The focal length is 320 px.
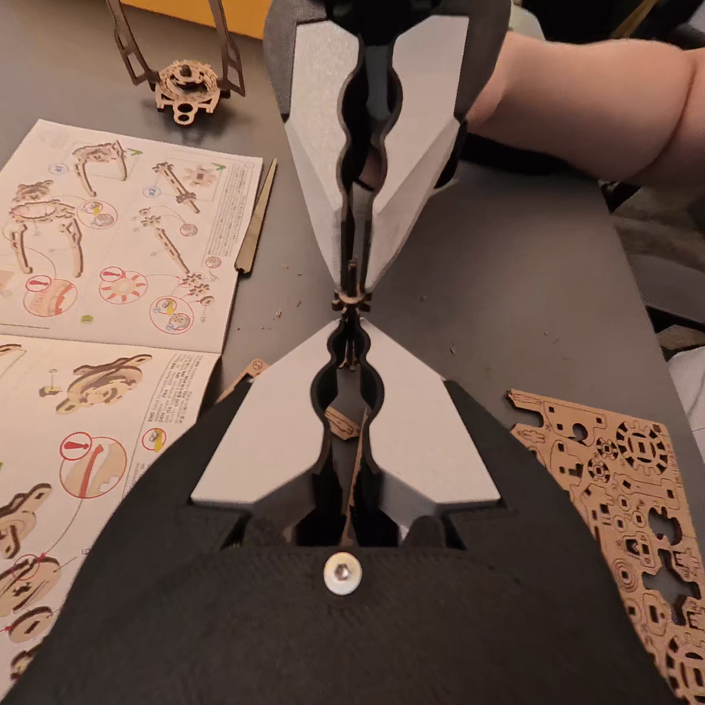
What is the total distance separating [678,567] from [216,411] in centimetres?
22.7

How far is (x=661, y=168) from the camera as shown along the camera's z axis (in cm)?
28.0

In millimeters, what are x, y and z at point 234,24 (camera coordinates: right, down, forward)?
(-106, -294, 284)

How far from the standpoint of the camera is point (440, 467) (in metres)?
0.071

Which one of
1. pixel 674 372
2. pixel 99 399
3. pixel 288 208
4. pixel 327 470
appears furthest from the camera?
pixel 674 372

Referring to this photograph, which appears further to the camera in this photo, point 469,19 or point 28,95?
point 28,95

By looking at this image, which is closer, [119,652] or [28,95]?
[119,652]

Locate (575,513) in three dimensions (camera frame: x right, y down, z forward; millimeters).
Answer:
(43, 31, 62)

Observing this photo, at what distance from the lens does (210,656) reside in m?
0.043

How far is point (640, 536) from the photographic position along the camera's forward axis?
0.162m

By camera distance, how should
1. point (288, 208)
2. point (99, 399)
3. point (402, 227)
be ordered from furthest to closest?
point (288, 208) → point (99, 399) → point (402, 227)

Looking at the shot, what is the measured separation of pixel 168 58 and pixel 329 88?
0.817 feet

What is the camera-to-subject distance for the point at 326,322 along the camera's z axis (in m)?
0.186

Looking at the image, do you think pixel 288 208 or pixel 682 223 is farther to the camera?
pixel 682 223

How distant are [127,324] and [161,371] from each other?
38 mm

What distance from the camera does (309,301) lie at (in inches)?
7.47

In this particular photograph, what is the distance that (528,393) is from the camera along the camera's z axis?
187mm

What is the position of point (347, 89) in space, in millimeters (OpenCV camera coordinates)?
(-2, -97, 117)

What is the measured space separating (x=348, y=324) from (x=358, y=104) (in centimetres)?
8.8

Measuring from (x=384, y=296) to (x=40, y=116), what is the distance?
25.7cm

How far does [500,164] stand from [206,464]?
0.320 metres

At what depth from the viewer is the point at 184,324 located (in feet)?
0.548

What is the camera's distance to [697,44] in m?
0.441
